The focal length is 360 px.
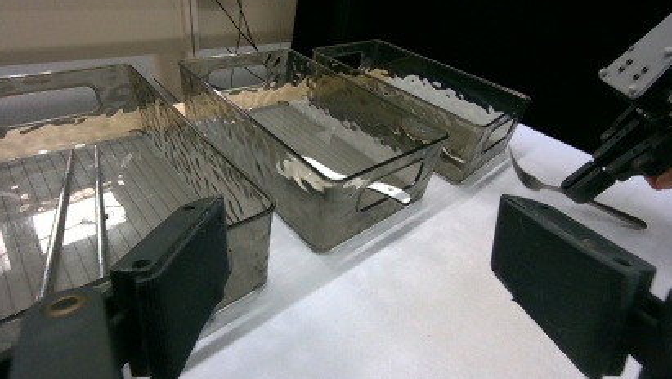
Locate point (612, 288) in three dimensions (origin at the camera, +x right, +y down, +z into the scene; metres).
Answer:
(0.051, 0.018, 0.065)

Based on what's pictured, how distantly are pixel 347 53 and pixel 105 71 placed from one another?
0.331 metres

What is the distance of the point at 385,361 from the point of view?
23.1 centimetres

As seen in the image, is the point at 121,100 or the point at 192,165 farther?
the point at 121,100

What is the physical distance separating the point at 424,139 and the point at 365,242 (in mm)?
124

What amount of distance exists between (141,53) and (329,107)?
1.065 meters

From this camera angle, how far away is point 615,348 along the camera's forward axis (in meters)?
0.066

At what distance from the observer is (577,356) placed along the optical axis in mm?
72

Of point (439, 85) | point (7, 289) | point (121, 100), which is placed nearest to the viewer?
point (7, 289)

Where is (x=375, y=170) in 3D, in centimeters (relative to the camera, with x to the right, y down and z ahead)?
(3.0, -1.4, 27.2)

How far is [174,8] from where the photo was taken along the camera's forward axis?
47.37 inches

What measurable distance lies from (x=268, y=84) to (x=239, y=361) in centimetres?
36.5

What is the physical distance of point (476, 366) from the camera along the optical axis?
237 millimetres

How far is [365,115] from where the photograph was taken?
409 mm

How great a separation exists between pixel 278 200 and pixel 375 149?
0.494 ft

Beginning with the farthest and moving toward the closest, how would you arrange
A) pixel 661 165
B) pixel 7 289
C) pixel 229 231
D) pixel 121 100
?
pixel 121 100 > pixel 661 165 > pixel 7 289 > pixel 229 231

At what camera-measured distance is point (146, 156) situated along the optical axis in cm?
36.2

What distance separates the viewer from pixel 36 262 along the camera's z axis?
246 millimetres

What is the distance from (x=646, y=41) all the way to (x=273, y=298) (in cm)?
37.2

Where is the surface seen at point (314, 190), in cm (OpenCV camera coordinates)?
(-1.6, 0.1, 26.4)

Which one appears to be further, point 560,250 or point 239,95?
point 239,95

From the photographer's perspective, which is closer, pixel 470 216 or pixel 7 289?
pixel 7 289

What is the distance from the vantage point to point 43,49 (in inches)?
40.26
